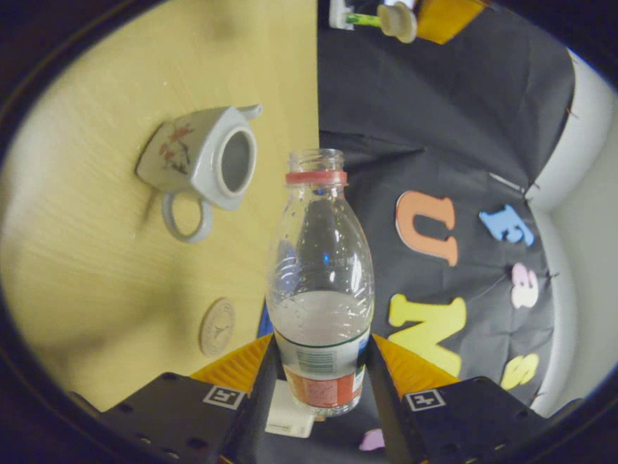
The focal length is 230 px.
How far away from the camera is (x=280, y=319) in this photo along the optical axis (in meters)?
0.11

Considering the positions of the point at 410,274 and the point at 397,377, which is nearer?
the point at 397,377

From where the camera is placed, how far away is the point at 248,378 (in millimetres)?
80

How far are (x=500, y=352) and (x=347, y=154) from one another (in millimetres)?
1206

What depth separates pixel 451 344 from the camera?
54.6 cm

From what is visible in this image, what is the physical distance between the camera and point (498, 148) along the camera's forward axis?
82.3 centimetres

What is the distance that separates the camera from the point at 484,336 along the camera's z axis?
55.6cm

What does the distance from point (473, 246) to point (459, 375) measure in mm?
599

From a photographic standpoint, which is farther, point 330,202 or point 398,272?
point 398,272

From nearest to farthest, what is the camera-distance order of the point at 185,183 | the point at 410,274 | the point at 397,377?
the point at 397,377 → the point at 185,183 → the point at 410,274

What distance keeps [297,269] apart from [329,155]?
64 millimetres

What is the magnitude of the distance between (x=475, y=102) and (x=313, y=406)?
129.0 centimetres

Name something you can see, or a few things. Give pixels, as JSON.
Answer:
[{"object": "pale lid", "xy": [398, 20]}]

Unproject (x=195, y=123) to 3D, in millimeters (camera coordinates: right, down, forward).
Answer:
(-68, -72, 106)

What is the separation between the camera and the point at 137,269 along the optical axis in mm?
134

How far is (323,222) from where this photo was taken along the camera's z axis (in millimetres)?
105

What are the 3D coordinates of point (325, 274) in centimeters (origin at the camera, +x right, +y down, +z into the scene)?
(0.8, 2.2, 10.1)

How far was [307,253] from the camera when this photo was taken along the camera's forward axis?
0.10m
